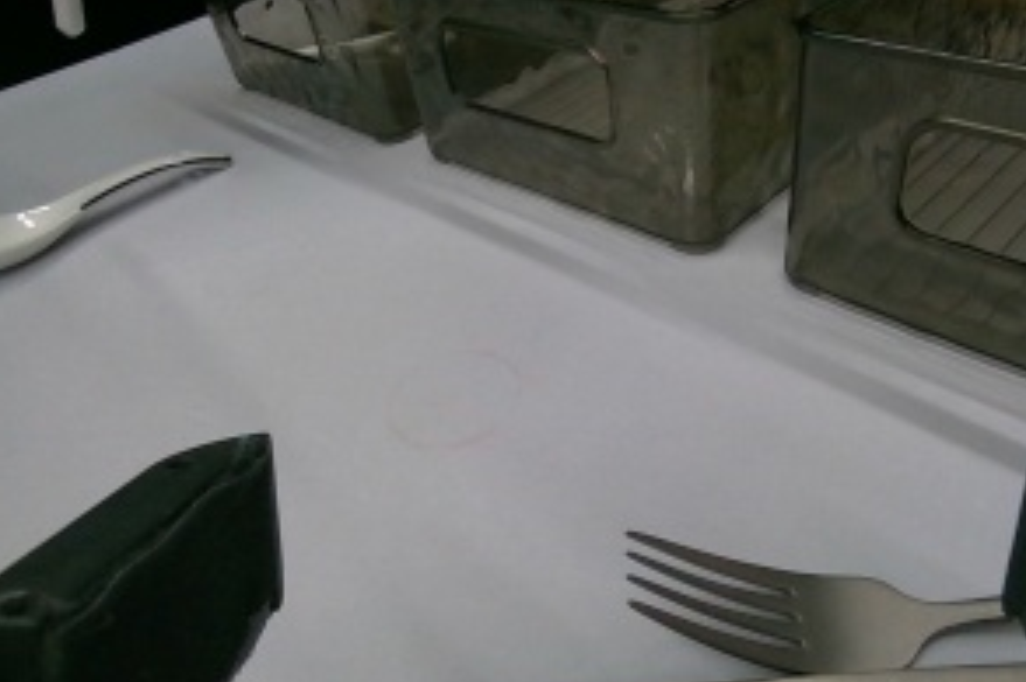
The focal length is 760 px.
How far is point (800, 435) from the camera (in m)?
0.193
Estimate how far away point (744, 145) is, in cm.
24.0
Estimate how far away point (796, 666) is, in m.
0.151
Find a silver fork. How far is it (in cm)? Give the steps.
Location: (835, 624)
Edges: (799, 673), (817, 574)
Size in the image = √((817 − 799)² + (673 − 574)²) = 101 px
Actual size ≈ 2.2 cm
Depth = focal length × actual size / size in the image = 760 × 2.2 / 101 = 16.6 cm
